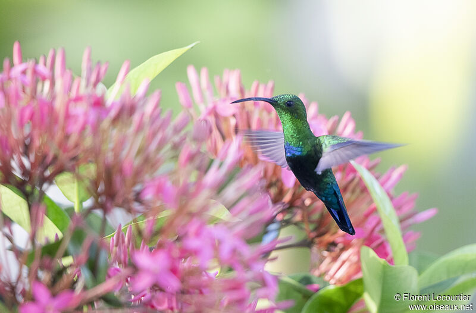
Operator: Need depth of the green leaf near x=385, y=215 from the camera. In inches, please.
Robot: 20.9
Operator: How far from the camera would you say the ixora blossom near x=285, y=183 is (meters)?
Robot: 0.552
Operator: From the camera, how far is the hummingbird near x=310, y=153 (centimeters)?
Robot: 53.9
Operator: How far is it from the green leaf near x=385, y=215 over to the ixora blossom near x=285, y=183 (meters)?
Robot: 0.062
